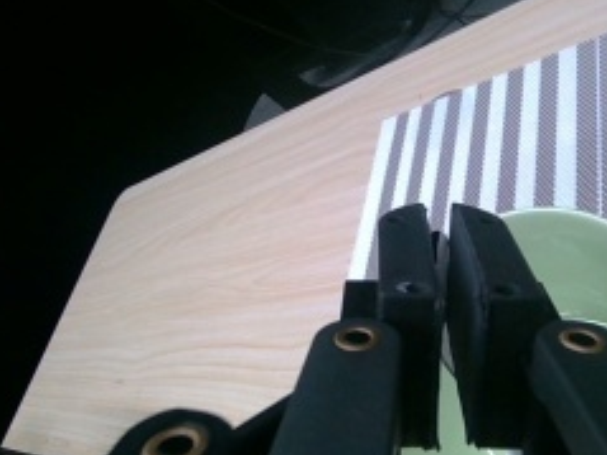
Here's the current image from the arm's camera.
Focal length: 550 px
Between the bowl at x=603, y=285 and pixel x=544, y=372, the lens is nearest to pixel x=544, y=372.
Of pixel x=366, y=329 and pixel x=560, y=95, the more distant from the viewpoint is pixel x=560, y=95.
The image puts pixel x=87, y=169 at a depth of 142.1 centimeters.
Of pixel x=524, y=344 and pixel x=374, y=189, the more distant from the viewpoint is pixel x=374, y=189.
Judging by eye, pixel x=549, y=3 is 33.8 centimeters from the camera.
